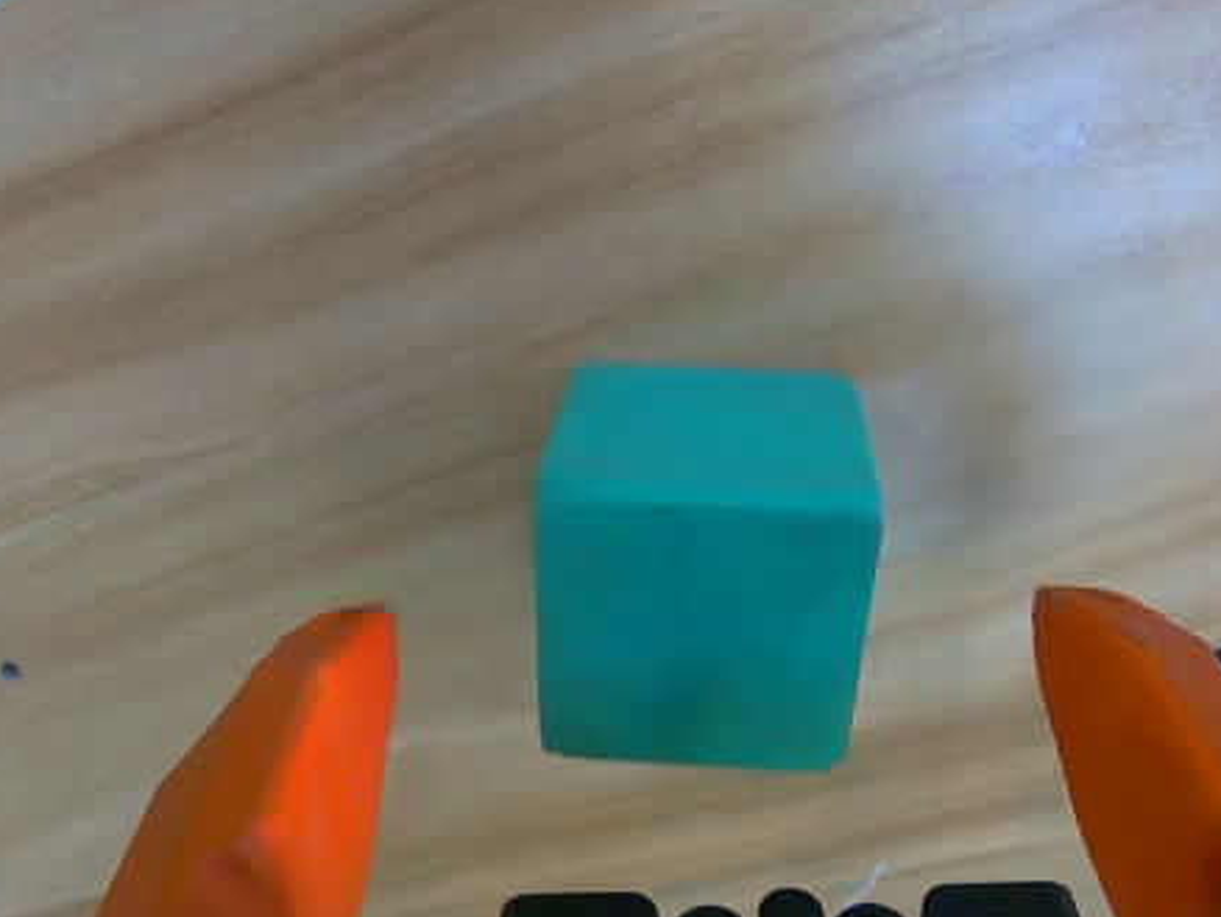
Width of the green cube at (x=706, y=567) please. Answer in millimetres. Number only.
40
